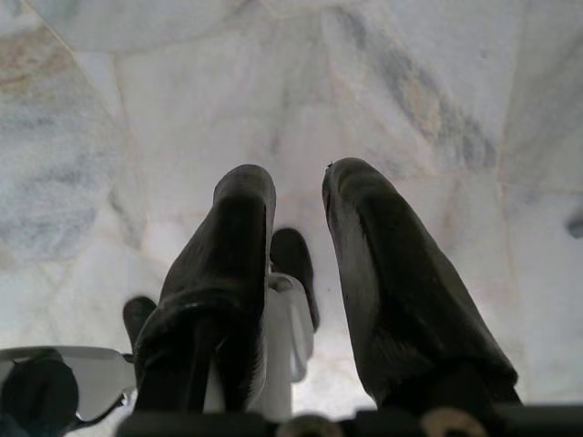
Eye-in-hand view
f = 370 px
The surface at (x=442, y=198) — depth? ~64.4 cm
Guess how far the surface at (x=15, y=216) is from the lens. ~70.5 cm
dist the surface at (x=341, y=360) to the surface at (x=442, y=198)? ~34.4 cm
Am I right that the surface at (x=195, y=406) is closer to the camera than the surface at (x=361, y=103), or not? yes
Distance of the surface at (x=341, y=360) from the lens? ~66.6 cm
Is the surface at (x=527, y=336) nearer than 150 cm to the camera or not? yes
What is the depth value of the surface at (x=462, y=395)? ~7.5 cm
